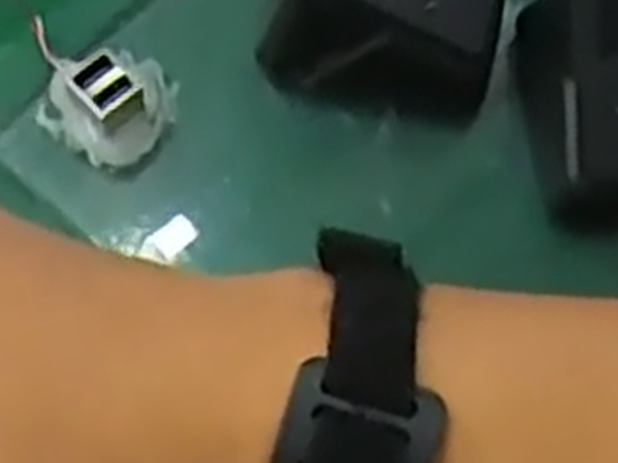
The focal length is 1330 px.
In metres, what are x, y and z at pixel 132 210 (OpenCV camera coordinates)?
(-0.051, -0.006, 0.380)

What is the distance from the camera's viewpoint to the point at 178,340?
0.292 metres

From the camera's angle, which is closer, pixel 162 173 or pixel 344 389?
pixel 344 389

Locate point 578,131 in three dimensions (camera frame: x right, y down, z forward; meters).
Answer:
(0.073, -0.027, 0.366)

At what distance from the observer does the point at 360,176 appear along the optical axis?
39.0 centimetres

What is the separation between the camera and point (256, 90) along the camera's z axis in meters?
0.397

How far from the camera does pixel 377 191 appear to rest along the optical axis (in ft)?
1.272

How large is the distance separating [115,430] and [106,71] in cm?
12.1

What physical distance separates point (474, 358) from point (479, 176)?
100mm

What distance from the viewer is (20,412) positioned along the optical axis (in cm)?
28.6

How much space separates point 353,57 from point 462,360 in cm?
11.0

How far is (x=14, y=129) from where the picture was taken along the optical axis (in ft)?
1.282

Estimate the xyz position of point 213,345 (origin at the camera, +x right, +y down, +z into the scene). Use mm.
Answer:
(-21, 26, 295)

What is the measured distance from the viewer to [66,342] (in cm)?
28.4

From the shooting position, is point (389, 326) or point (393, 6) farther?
point (393, 6)

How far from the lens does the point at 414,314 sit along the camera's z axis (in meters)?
0.312

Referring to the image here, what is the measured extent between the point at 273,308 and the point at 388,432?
0.040 meters

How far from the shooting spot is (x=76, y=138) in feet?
1.263

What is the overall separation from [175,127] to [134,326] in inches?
4.38

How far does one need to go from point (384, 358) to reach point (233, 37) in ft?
0.451
